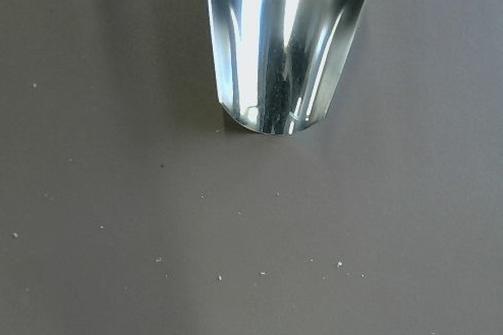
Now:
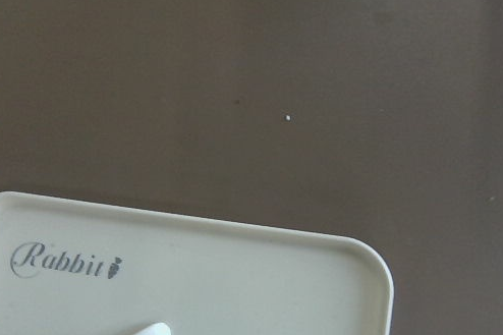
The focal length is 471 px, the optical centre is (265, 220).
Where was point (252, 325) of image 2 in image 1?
out of view
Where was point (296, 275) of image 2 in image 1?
out of view
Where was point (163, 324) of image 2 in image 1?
out of view
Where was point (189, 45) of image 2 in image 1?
out of view
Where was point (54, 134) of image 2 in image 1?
out of view
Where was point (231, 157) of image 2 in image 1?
out of view
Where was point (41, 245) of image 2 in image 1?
out of view
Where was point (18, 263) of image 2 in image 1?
out of view
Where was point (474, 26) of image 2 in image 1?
out of view
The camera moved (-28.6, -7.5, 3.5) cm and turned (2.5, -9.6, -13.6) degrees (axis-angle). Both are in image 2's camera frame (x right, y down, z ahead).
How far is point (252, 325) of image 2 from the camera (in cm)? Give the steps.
Same point in image 1: out of view, so can't triangulate
Depth: about 32.8 cm
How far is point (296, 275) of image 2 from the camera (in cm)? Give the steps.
Same point in image 1: out of view, so can't triangulate
Depth: about 32.4 cm
